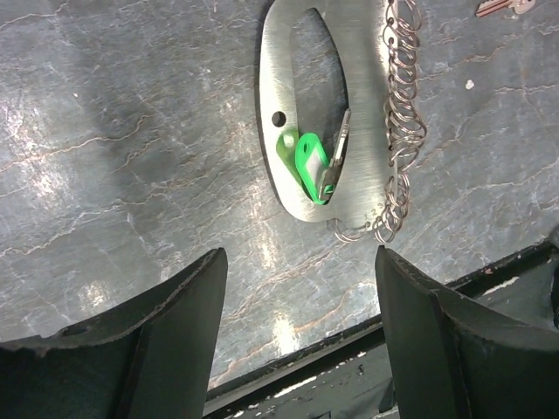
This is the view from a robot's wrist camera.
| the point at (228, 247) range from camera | 0.21 meters |
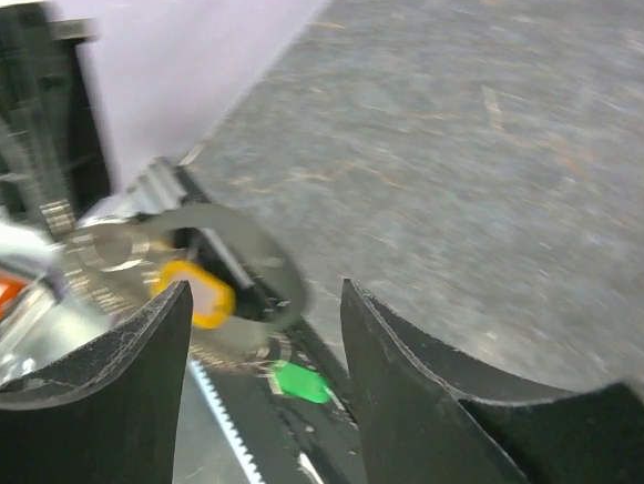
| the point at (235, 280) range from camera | 0.62 meters |
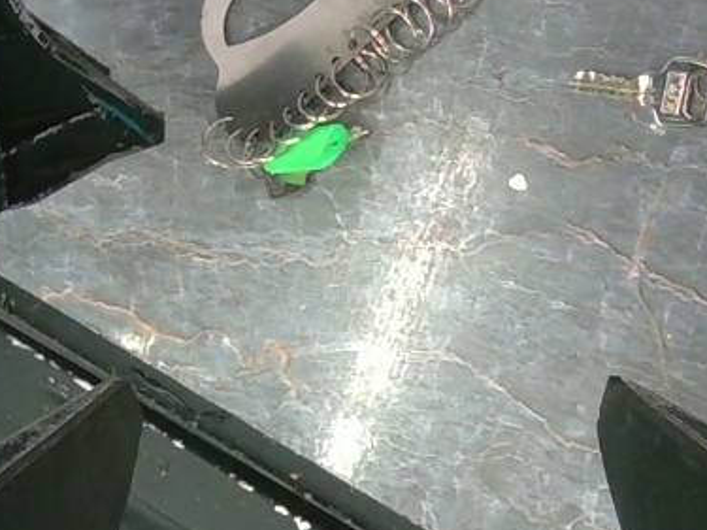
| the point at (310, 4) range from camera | 0.36 meters |
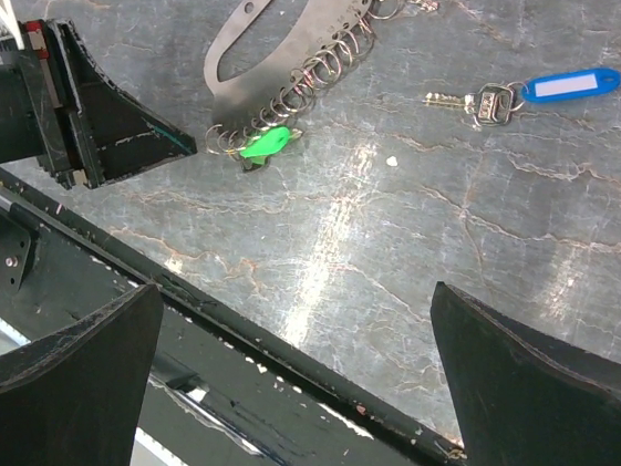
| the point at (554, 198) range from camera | 0.28 meters |
